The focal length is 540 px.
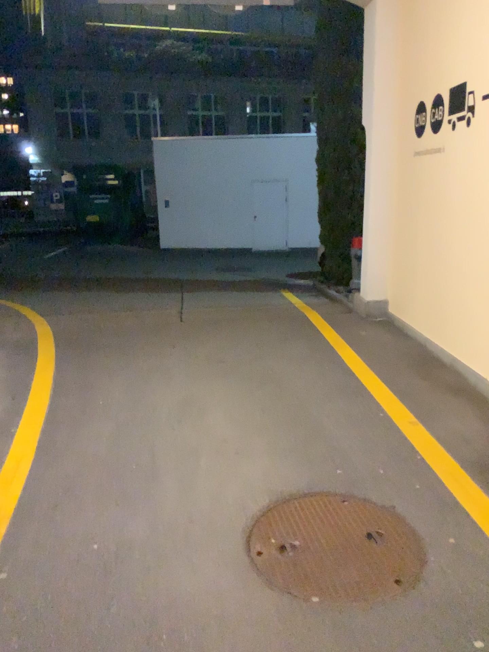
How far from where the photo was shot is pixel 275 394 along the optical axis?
3969mm

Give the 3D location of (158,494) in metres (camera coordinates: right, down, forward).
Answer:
(-0.43, 0.88, 2.70)

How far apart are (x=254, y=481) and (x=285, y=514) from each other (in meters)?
0.34

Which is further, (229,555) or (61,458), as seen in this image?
(61,458)

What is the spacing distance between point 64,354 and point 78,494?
2.44 metres

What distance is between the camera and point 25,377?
447 cm

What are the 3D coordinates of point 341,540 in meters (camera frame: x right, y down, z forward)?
(0.42, 0.96, 2.33)

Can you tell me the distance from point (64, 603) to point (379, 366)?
3.12m

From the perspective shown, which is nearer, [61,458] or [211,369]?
[61,458]

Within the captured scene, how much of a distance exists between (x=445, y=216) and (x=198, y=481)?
3.07 m

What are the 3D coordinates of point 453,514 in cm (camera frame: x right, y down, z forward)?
(97, 90, 248)

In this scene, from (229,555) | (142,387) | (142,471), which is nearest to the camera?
(229,555)

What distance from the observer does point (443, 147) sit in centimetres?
445

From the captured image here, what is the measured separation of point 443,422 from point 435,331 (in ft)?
4.80

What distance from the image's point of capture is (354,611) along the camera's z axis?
1929 mm

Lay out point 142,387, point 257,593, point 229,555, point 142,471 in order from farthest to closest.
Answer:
point 142,387 > point 142,471 > point 229,555 > point 257,593

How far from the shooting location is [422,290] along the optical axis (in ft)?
16.1

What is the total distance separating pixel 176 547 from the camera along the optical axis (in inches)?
90.4

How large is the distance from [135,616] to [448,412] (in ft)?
8.06

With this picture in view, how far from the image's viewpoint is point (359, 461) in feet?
9.80

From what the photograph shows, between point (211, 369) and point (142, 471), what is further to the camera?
point (211, 369)

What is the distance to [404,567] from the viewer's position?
7.04 feet

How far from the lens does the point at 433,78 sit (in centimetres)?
455
